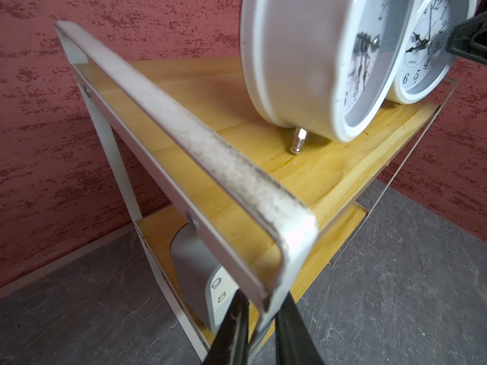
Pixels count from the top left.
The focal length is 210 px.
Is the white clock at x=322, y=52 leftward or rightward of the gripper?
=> right
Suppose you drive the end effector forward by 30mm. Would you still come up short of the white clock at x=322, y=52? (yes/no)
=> no
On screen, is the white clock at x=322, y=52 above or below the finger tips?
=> above
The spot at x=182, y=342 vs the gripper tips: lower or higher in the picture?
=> lower
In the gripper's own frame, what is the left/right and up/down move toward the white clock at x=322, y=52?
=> right by 19mm; up by 93mm
